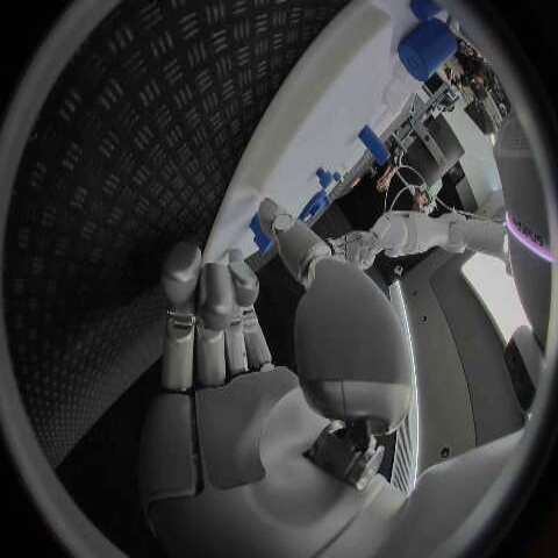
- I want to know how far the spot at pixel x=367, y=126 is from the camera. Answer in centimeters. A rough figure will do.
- I'd say 12 centimeters.
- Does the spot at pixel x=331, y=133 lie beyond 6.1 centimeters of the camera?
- yes
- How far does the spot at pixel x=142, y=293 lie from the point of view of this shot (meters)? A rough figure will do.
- I'd say 0.09 meters.
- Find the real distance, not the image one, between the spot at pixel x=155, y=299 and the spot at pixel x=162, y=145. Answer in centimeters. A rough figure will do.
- Approximately 10 centimeters.
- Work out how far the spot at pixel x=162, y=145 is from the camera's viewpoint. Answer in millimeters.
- Around 40 millimeters.
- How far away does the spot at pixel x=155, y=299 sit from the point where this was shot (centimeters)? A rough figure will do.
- 11 centimeters.
